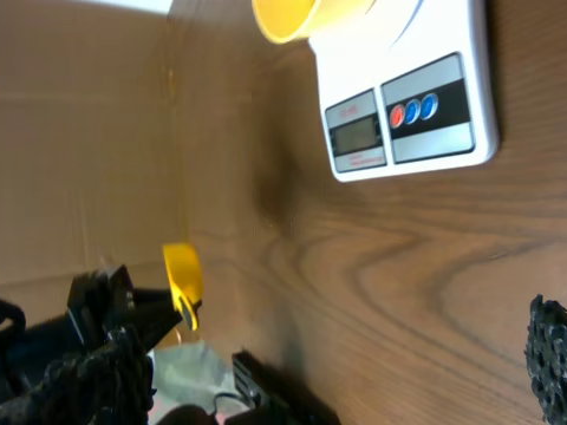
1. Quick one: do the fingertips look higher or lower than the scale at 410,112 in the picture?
In the picture, the fingertips appear lower than the scale at 410,112.
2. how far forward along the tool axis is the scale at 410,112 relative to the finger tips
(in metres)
Only counting the approach direction, the scale at 410,112 is forward of the fingertip plane by 0.174 metres.
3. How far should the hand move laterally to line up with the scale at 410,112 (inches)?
The horizontal offset in the image from the tool tip to the scale at 410,112 is 2.1 inches right.
